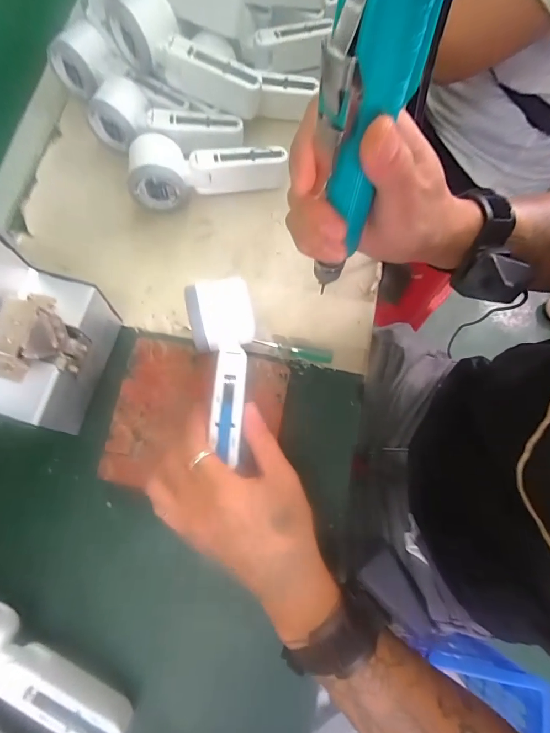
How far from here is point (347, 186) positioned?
0.220m

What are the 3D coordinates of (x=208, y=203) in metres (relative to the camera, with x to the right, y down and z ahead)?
(-0.075, -0.180, 0.438)

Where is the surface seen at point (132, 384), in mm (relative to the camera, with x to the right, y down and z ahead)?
(-128, 17, 340)

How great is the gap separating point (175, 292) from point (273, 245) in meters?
0.116

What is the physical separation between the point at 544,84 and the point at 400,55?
53.2cm

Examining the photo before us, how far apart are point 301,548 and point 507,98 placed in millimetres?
684

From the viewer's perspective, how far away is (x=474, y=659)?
0.600 meters

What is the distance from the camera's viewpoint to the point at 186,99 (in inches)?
17.00

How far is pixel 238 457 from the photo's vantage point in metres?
0.283

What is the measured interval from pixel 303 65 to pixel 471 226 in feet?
1.170

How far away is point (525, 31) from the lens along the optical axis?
1.435 ft

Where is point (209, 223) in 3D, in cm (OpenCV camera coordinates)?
(-7.3, -15.7, 43.3)

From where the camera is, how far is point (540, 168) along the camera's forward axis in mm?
628

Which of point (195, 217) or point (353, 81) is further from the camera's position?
point (195, 217)

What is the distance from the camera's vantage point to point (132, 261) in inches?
16.53

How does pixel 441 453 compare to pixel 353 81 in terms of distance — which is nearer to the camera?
pixel 353 81

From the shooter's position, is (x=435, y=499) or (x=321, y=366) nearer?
(x=321, y=366)

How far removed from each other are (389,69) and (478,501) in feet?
1.379

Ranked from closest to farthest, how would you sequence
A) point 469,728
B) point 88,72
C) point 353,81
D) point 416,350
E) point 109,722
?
point 353,81, point 469,728, point 109,722, point 88,72, point 416,350

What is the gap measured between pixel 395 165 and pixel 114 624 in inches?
16.54

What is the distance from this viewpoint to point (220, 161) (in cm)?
40.5

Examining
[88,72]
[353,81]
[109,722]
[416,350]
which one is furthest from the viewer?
[416,350]

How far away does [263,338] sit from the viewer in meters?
0.396
